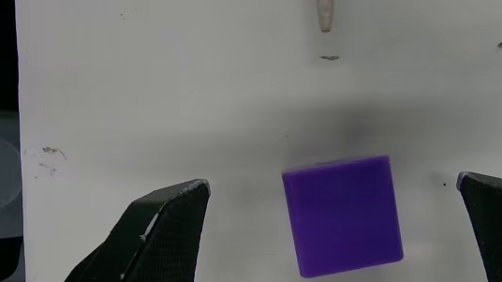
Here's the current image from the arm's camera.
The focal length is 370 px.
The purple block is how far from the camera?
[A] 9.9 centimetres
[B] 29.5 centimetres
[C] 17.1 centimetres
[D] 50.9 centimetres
A

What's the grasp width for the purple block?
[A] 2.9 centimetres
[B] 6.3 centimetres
A

